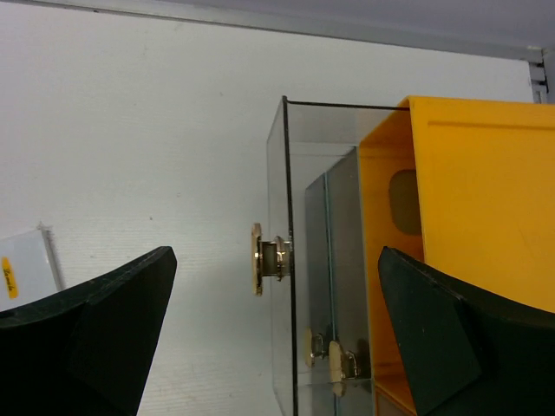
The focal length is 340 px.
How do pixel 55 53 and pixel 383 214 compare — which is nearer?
pixel 383 214

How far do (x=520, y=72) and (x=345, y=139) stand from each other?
0.425 metres

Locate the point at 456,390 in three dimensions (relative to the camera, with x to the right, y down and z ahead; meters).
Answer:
(0.045, 0.046, 0.084)

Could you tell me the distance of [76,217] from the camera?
355mm

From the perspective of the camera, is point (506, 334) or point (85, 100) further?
point (85, 100)

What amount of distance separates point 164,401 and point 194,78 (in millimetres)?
354

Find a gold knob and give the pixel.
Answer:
(261, 258)

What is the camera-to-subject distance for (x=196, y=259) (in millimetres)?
368

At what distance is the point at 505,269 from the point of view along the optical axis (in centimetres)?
16.8

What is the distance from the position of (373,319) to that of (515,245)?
93 millimetres

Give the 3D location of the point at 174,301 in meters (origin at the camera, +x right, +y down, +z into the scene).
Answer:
(-0.105, 0.099, 0.358)

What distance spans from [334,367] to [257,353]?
4.87 inches

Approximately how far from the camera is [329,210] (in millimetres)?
317

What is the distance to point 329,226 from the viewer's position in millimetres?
315

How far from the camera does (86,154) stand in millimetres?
367

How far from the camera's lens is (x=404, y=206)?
0.760 ft

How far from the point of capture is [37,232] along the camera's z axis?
337 millimetres

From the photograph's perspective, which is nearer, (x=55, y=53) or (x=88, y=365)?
(x=88, y=365)
